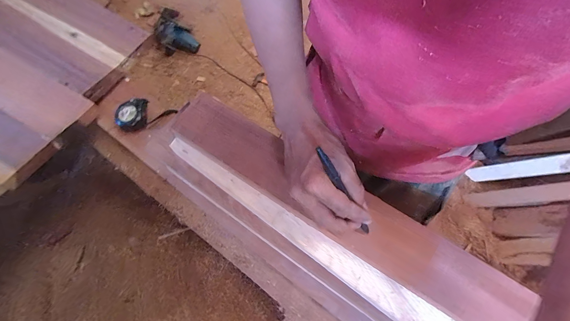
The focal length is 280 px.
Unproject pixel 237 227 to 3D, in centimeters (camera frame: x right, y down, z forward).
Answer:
(-9.7, 13.7, 56.9)

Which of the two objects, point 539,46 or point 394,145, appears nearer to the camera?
point 539,46

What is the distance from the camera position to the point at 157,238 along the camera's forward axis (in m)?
0.837

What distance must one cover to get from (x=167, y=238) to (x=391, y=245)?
69.6 centimetres

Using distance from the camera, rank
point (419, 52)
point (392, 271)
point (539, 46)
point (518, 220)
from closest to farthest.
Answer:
point (539, 46) → point (419, 52) → point (392, 271) → point (518, 220)

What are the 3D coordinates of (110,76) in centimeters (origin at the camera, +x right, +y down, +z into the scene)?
(-39.4, -19.0, 62.7)

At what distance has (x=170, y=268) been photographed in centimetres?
78.5

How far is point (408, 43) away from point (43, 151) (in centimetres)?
66.5

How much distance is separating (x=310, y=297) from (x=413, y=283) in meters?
0.246

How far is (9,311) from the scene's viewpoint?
793 mm

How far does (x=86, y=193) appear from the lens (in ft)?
3.353

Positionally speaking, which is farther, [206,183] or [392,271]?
[206,183]

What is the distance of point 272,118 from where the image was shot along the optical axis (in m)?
1.440

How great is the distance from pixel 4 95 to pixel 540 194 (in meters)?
1.692

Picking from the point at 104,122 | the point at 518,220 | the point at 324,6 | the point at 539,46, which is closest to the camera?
the point at 539,46

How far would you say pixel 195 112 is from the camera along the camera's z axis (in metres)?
0.409

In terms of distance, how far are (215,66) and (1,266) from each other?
124.4cm

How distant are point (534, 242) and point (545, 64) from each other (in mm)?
1261

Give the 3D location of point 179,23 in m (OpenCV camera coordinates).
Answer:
(-0.635, -0.825, 1.671)

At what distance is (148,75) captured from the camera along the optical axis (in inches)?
58.21

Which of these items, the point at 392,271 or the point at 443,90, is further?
the point at 392,271

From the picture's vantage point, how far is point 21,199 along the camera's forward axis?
84.1cm

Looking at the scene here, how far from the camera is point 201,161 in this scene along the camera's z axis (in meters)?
0.414
